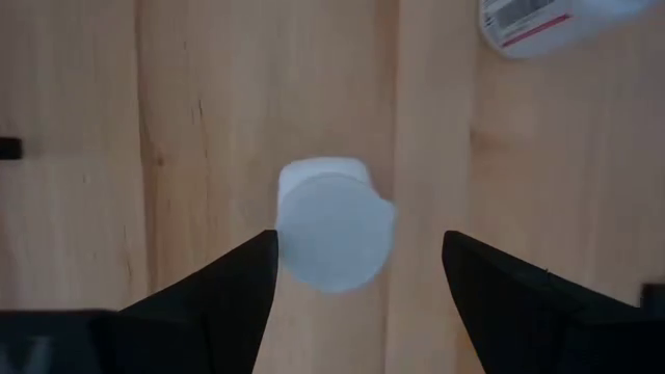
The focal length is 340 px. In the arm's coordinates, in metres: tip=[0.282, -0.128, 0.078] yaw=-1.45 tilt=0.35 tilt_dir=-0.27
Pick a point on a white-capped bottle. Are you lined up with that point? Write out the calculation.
White-capped bottle: pixel (333, 229)
Going straight down, the gripper lands at: (365, 248)
Offset right in the picture ≈ -0.010 m
Offset up in the picture ≈ 0.006 m
Picture right, in the arm's axes = (cos(yaw), sin(yaw)) = (cos(-1.45), sin(-1.45)) = (0.121, -0.993)
Picture up, in the arm's axes = (-sin(yaw), cos(yaw)) = (0.993, 0.121)
Move = offset right × picture right + offset up × picture up = -0.010 × (0.121, -0.993) + 0.006 × (0.993, 0.121) = (0.005, 0.011) m
Goal = tip + move = (0.282, -0.128) + (0.005, 0.011) = (0.287, -0.117) m
Distance to move = √(0.005² + 0.011²) = 0.012 m
Lined up (within 0.02 m)? 0.012 < 0.02, so yes
